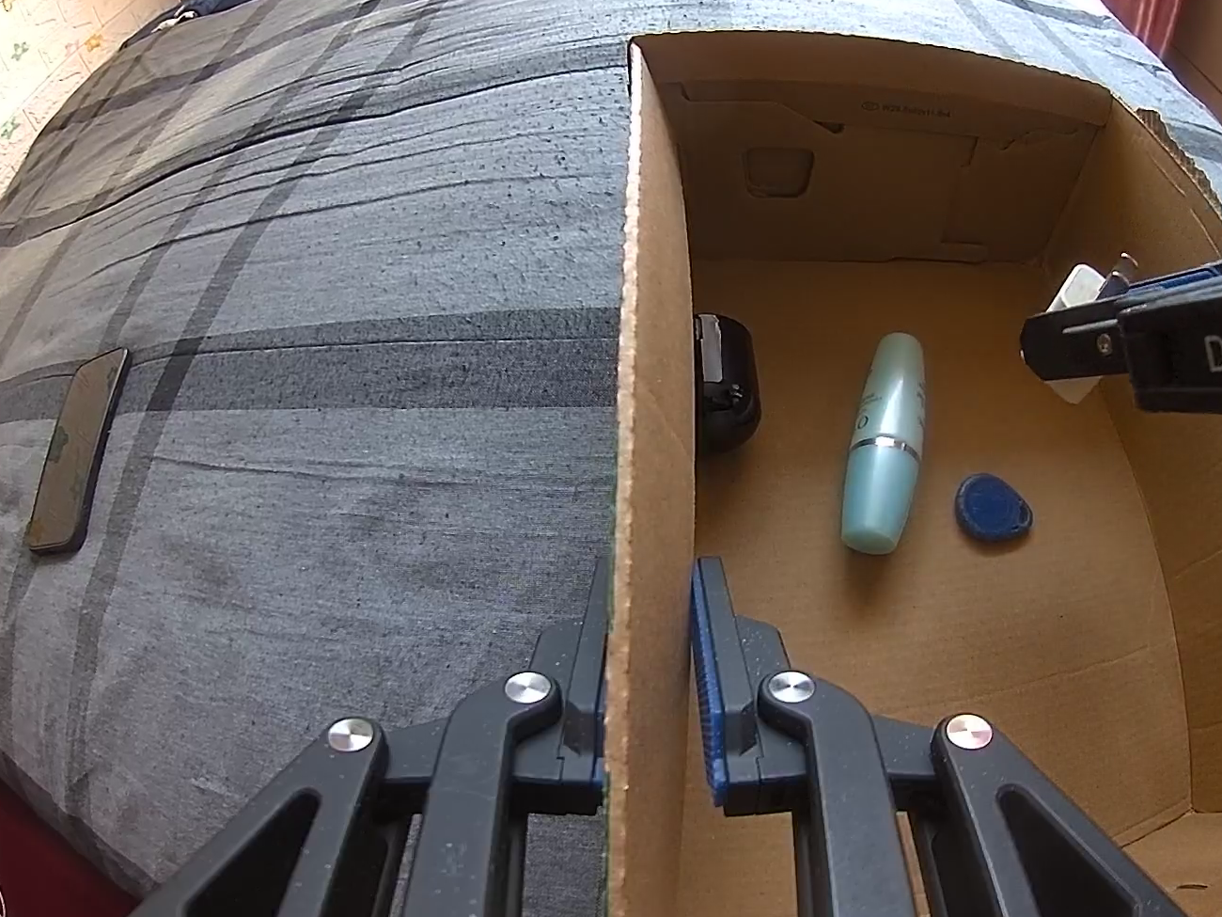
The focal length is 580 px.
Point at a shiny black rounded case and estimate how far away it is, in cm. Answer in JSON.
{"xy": [725, 385], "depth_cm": 19.2}
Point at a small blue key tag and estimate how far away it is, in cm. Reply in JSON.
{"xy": [993, 509], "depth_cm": 18.8}
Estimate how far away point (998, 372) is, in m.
0.222
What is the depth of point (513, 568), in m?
0.195
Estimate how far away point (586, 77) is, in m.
0.370
